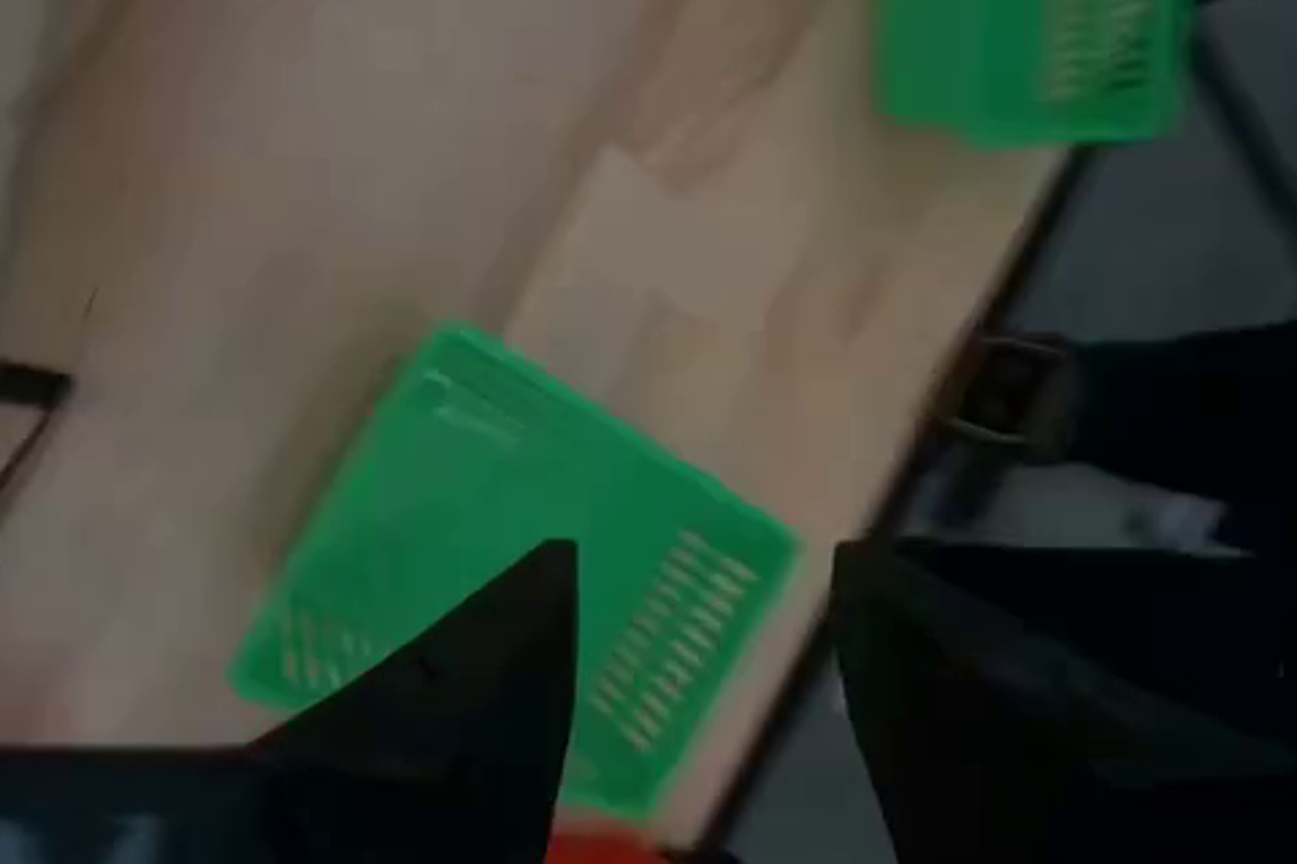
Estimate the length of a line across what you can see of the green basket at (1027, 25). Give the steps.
Actual size ≈ 12.0 cm
Edge pixels: (878, 43), (1184, 43)
Apparent size = 1184 − 878 = 306 px
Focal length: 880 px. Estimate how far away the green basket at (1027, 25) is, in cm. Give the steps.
Distance = focal length × actual size ÷ apparent size = 880 × 12.0 ÷ 306 = 34.5 cm
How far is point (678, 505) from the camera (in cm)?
31.5
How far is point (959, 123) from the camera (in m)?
0.309
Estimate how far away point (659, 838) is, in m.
0.392
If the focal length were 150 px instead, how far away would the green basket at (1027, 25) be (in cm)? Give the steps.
Distance = focal length × actual size ÷ apparent size = 150 × 12.0 ÷ 306 = 5.9 cm
